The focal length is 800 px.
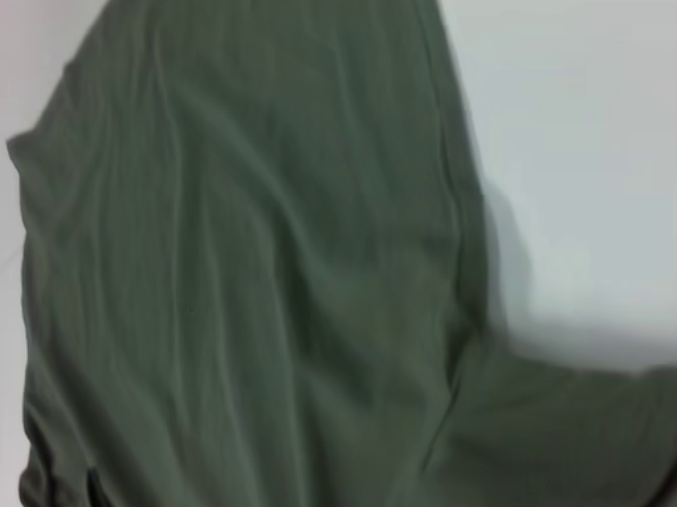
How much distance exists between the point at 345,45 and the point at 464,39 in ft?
0.28

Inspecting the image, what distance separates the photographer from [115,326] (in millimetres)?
568

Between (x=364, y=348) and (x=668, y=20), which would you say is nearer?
(x=668, y=20)

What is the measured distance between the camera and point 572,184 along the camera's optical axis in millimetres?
281

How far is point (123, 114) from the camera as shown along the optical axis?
2.008ft

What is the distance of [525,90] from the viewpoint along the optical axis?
304 millimetres

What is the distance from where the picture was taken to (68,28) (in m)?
0.75

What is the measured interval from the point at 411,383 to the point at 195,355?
187 millimetres

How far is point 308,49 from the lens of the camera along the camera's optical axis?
0.43 metres

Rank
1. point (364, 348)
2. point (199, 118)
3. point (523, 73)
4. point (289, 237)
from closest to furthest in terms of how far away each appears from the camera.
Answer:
point (523, 73) < point (364, 348) < point (289, 237) < point (199, 118)

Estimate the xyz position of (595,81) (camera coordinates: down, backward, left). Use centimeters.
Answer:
(-6.0, -28.0, -8.9)

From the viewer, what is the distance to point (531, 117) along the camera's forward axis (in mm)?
300

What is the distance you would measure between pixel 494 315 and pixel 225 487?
199 millimetres

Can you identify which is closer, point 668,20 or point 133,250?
point 668,20

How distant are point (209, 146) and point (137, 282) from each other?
118 mm

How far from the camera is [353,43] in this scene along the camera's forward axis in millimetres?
395

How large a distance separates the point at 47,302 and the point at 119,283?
0.471 feet

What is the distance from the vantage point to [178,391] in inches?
19.04

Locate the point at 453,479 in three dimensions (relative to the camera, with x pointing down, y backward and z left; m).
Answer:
(0.075, -0.264, -0.038)

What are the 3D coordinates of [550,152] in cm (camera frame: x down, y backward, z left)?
(-3.6, -29.1, -7.7)

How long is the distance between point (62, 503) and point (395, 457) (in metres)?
0.36

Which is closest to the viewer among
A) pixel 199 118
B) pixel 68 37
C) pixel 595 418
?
pixel 595 418
